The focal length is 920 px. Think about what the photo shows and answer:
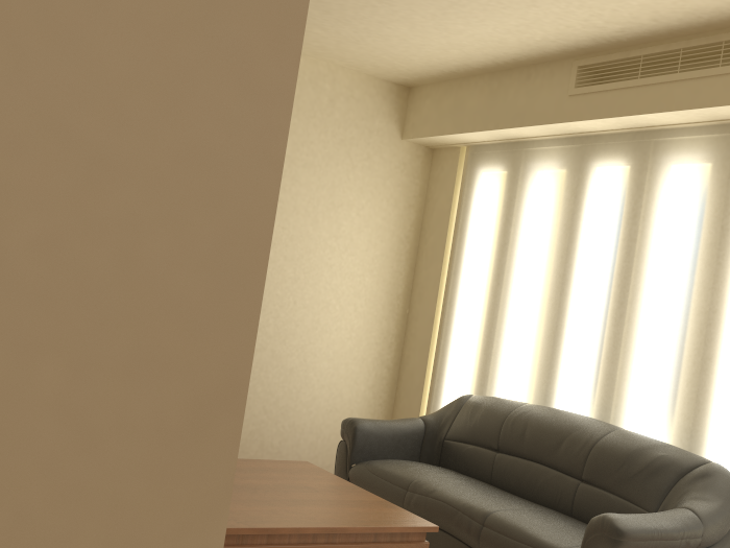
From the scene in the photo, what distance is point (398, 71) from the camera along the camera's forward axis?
6544mm

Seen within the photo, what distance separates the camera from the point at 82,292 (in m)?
0.54

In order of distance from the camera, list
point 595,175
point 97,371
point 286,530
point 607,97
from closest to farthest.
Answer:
point 97,371 < point 286,530 < point 607,97 < point 595,175

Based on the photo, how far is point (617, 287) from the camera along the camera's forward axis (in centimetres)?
534

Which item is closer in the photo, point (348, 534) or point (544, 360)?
point (348, 534)

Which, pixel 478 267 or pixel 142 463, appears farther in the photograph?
pixel 478 267

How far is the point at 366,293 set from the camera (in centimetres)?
690

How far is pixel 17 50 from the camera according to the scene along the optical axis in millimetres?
510

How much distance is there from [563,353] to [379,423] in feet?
3.98

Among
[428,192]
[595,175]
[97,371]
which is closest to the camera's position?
[97,371]

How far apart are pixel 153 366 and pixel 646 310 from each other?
488 centimetres

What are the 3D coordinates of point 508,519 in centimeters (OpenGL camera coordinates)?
(69, -117, -442)

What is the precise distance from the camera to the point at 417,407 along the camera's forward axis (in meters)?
6.84

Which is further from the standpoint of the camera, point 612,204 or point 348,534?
point 612,204

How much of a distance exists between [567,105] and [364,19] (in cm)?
131

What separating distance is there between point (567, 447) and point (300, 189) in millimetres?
2711

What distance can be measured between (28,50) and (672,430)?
4.82m

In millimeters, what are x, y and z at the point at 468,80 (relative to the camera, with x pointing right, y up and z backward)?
(716, 1330, -6370)

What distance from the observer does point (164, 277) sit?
0.56m

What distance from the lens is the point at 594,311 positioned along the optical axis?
5465 millimetres

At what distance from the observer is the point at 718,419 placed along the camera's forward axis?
4.66 meters

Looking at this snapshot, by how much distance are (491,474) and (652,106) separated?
7.37 ft

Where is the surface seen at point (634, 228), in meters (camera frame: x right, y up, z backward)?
(1.55, 0.26, -5.30)
